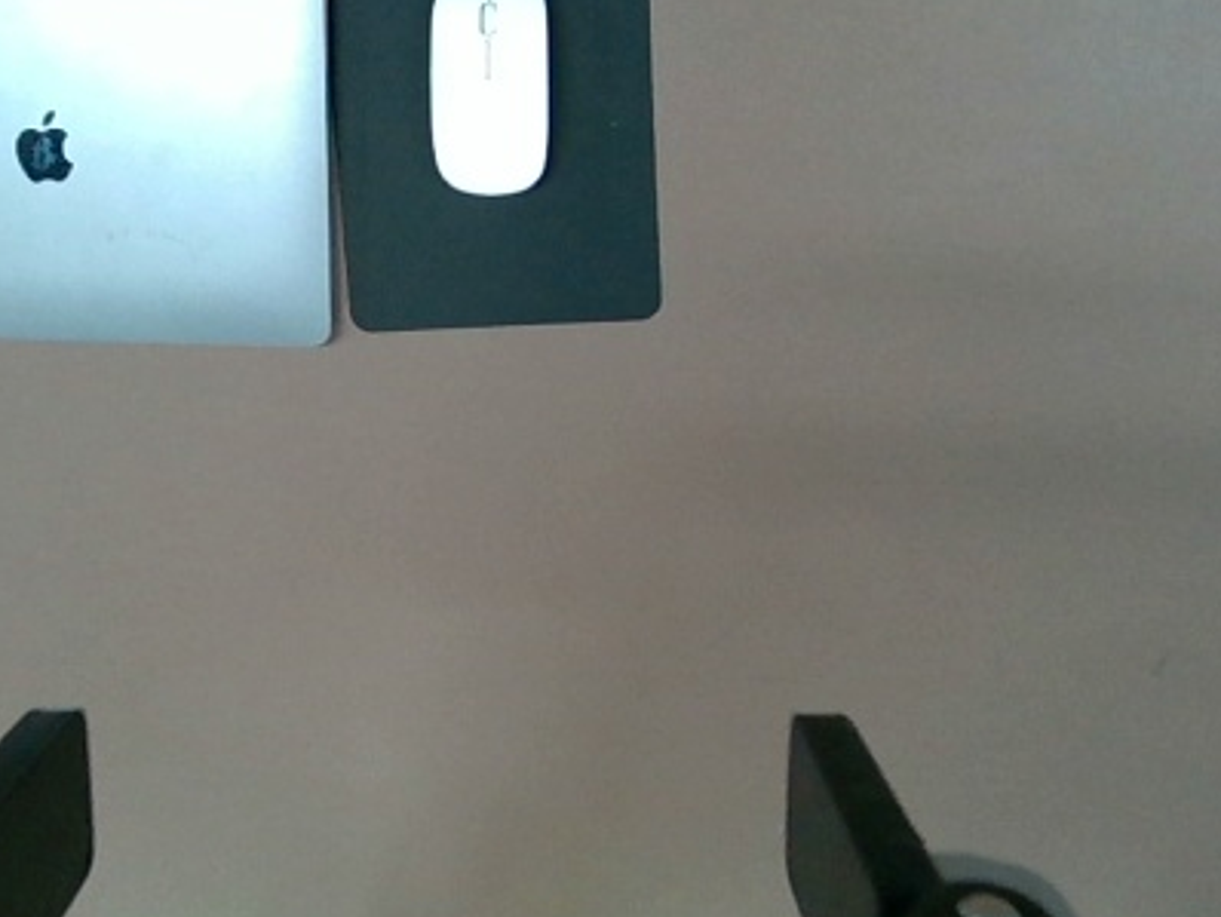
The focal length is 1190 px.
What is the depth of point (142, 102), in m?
0.609
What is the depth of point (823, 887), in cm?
13.7
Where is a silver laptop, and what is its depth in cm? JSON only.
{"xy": [44, 136], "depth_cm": 61.6}
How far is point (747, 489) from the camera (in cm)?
63.7
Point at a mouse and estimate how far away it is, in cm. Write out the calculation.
Position in the image: (492, 19)
Opposite edges: (431, 79), (547, 79)
Size in pixels = 547 - 431 = 116 px
True size: about 5.8 cm
Distance = focal length * true size / size in pixels = 1190 * 5.8 / 116 = 59.5 cm
